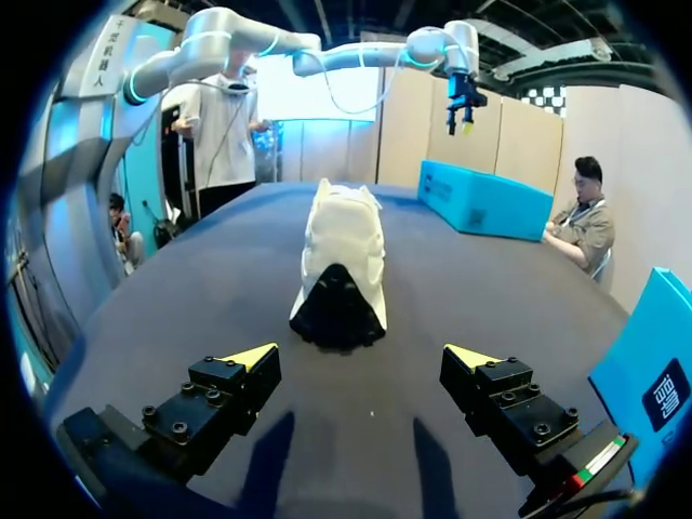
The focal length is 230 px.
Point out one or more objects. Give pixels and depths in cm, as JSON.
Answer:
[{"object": "shoe", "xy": [341, 265], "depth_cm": 15.7}]

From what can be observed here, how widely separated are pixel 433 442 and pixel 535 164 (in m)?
2.86

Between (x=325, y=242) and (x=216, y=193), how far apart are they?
1070 millimetres

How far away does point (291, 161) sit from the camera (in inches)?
77.95

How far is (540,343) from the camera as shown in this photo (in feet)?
0.62

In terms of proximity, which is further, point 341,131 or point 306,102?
point 341,131

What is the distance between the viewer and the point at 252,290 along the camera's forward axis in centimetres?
25.1

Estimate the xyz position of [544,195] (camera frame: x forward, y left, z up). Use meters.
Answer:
(0.441, -0.488, 0.189)

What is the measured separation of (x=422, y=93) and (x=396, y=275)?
2316 millimetres

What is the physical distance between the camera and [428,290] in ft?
0.92

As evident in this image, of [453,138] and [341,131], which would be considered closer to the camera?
[341,131]

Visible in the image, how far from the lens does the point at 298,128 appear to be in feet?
5.92

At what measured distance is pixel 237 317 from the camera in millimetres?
208

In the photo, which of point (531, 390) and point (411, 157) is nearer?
point (531, 390)

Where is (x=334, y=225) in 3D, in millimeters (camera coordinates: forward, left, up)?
(154, 18, 28)

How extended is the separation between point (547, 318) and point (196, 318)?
43.4 cm

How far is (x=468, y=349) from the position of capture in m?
0.19

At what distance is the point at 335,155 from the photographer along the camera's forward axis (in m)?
1.89
